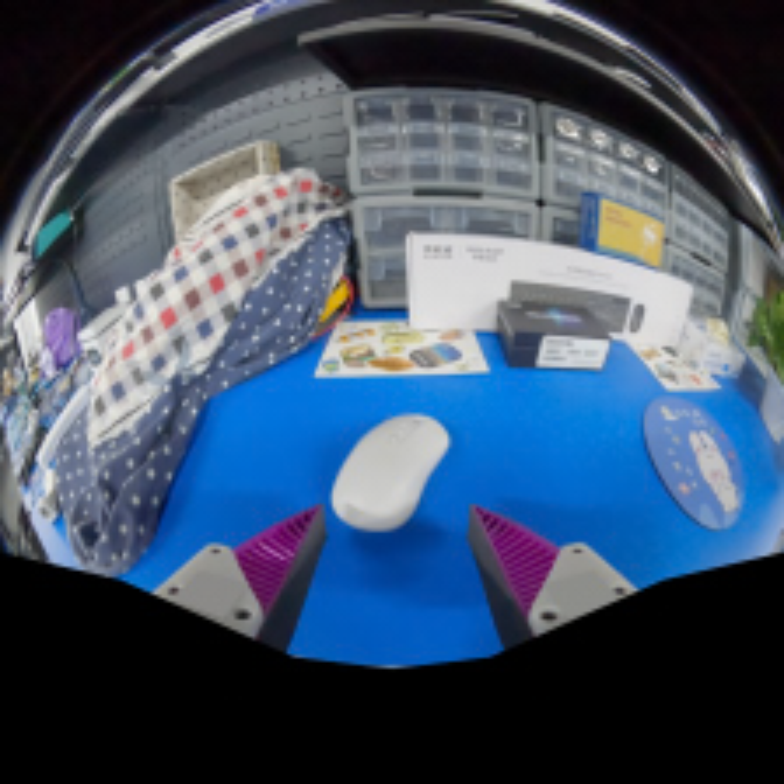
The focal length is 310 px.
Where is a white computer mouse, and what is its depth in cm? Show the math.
Location: (390, 470)
Edge pixels: (350, 449), (421, 488)
Size in the image = √((421 − 350)² + (488 − 449)²) = 81 px
True size ≈ 6.2 cm
Depth = focal length × true size / size in the image = 310 × 6.2 / 81 = 23.7 cm
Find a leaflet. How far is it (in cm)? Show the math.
Location: (397, 351)
Edge pixels: (323, 350), (481, 350)
Size in the image = 481 − 323 = 158 px
True size ≈ 21.2 cm
Depth = focal length × true size / size in the image = 310 × 21.2 / 158 = 41.6 cm
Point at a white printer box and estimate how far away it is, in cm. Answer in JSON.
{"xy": [519, 281], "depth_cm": 37.5}
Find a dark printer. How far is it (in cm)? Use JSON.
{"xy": [554, 334], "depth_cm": 32.2}
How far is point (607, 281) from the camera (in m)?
0.349
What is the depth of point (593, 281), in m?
0.355
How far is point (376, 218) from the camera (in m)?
0.401
